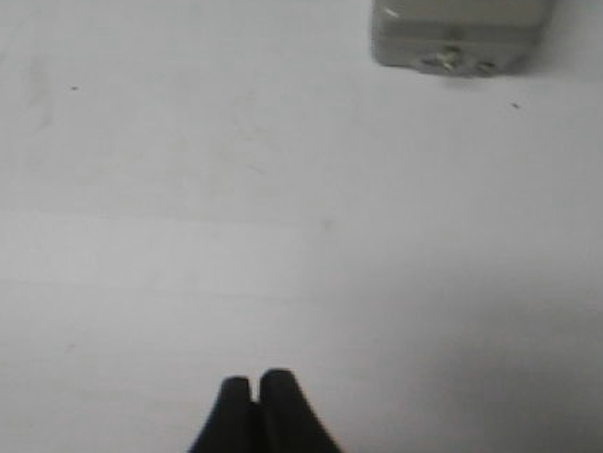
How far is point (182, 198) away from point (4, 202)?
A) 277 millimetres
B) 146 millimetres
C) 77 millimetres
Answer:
C
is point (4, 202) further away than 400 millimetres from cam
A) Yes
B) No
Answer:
B
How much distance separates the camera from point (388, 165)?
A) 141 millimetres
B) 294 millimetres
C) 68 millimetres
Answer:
B
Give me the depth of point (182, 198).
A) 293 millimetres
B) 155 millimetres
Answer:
A
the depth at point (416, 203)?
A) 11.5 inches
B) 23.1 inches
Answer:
A
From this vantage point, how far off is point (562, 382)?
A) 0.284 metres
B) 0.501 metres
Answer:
A
